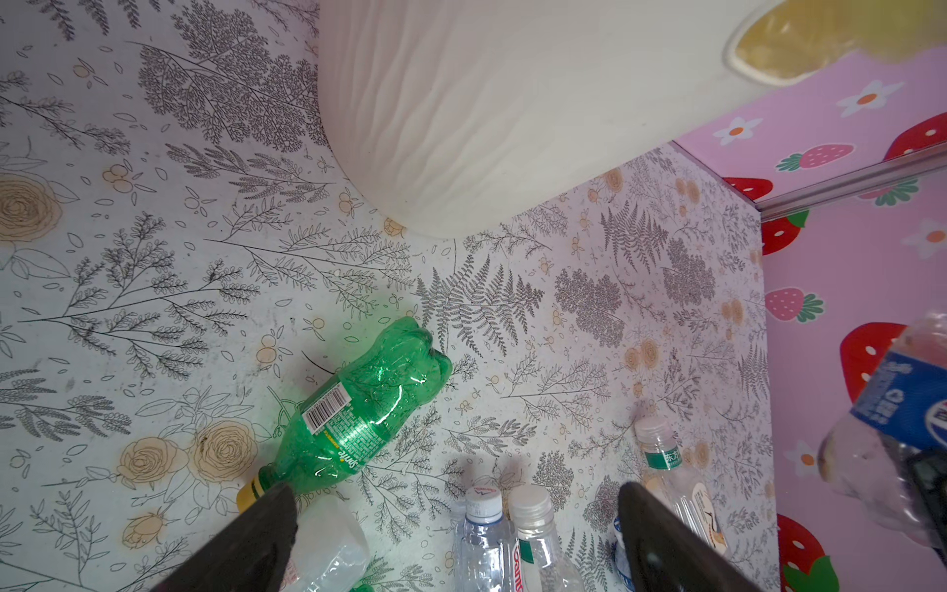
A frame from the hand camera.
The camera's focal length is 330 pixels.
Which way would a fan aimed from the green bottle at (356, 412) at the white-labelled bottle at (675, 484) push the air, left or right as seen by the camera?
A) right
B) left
A) right

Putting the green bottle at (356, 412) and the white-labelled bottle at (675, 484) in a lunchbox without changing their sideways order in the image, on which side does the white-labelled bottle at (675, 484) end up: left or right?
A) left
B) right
B) right

